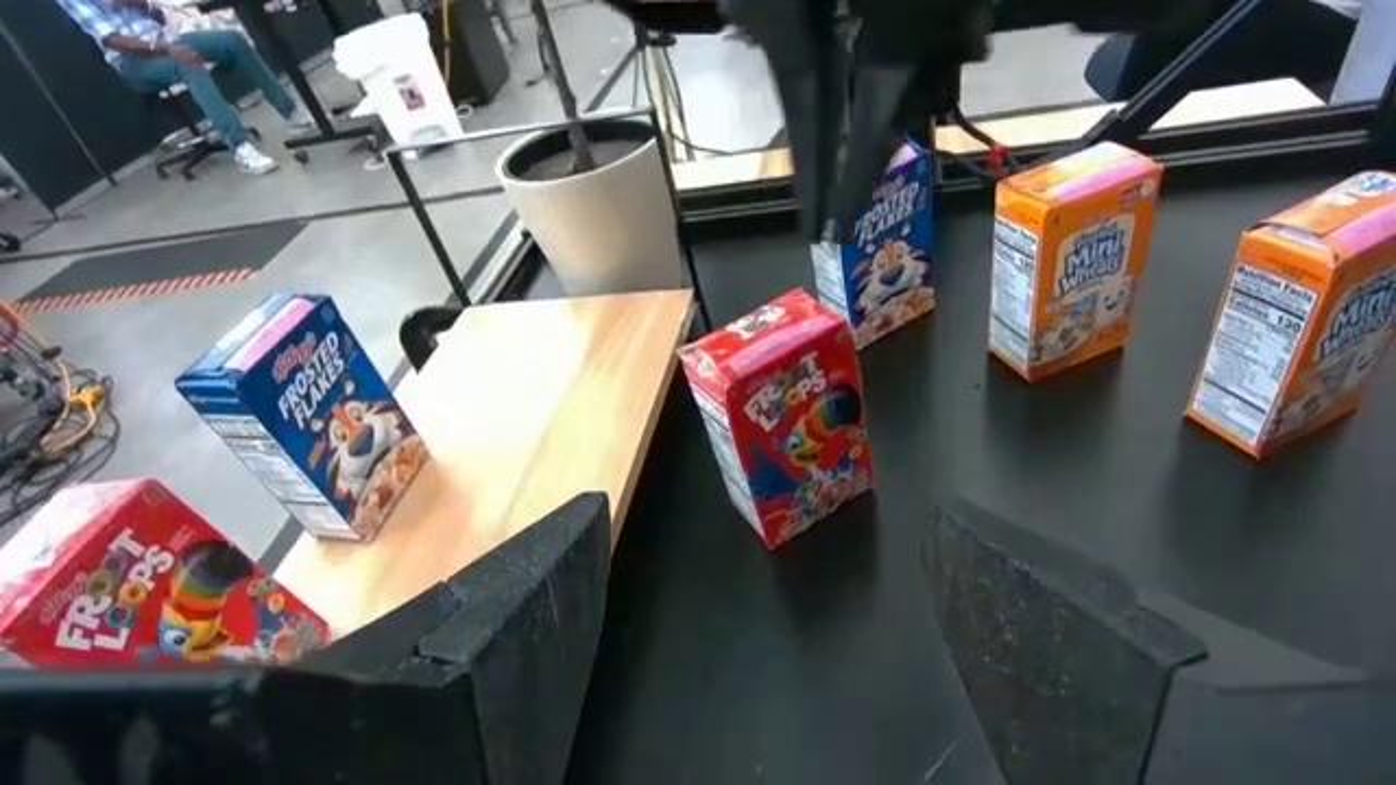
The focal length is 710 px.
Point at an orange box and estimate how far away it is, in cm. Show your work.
Location: (1301, 330)
Edge pixels: (1263, 454), (1350, 178)
Apparent span = √((1350 - 1263)² + (454 - 178)²) = 289 px
Physical span ≈ 13.4 cm
Depth = focal length · physical span / apparent span = 710 · 13.4 / 289 = 32.9 cm
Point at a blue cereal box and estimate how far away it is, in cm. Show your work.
Location: (289, 393)
Edge pixels: (235, 325), (396, 503)
Apparent span = √((396 - 235)² + (503 - 325)²) = 240 px
Physical span ≈ 12.8 cm
Depth = focal length · physical span / apparent span = 710 · 12.8 / 240 = 37.9 cm
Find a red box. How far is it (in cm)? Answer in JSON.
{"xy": [773, 373], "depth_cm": 32.5}
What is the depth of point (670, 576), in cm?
39.1
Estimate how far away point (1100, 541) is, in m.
0.349
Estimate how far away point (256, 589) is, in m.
0.319
